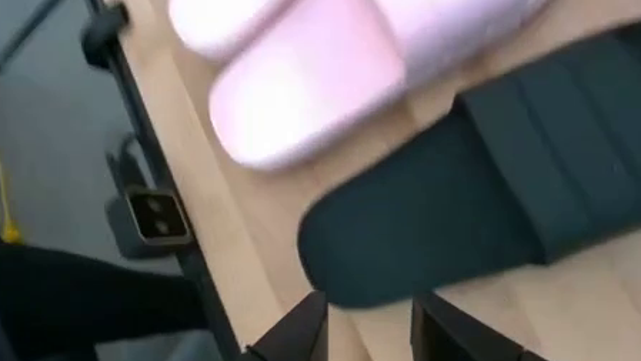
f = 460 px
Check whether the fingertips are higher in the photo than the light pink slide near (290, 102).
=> no
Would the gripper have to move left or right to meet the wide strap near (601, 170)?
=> right
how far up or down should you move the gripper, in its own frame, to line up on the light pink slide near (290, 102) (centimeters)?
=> 3.0 up
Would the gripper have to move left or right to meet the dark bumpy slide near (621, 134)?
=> right
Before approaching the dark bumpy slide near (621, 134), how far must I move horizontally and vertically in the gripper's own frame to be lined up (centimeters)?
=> 10.8 to the right, 2.8 up
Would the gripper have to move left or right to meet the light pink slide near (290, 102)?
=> left
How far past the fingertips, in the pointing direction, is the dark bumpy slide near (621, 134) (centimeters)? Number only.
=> 8.8
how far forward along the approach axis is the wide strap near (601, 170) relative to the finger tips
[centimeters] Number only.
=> 8.4
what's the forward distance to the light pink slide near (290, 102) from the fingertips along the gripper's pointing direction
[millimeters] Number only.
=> 196
